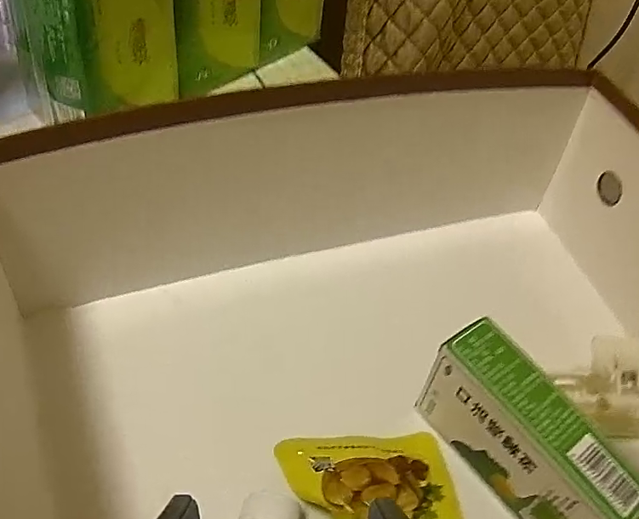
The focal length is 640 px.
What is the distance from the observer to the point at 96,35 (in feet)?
1.21

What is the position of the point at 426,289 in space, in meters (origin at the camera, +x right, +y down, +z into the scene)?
(0.062, 0.017, 0.364)

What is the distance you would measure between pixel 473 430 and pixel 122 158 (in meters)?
0.20

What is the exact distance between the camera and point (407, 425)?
0.992 feet

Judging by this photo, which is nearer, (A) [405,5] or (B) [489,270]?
(B) [489,270]

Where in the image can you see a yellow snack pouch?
(368, 491)

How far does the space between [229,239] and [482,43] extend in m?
0.51

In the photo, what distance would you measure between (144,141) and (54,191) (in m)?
0.05

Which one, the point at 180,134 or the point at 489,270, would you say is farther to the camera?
the point at 489,270

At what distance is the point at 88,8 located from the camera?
351 millimetres

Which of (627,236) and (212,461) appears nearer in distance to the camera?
(212,461)

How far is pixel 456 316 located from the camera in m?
0.35

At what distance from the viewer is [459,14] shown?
2.157 feet

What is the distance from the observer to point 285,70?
0.51 metres

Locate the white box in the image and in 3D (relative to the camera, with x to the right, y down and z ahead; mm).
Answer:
[267,218], at (-27, -22, 337)

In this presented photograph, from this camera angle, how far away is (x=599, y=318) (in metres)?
0.37

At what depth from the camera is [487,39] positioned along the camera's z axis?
27.89 inches

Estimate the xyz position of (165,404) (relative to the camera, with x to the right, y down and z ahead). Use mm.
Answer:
(-74, 69, 294)

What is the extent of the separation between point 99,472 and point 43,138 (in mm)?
151

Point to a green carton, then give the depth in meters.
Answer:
(541, 436), 0.243 meters
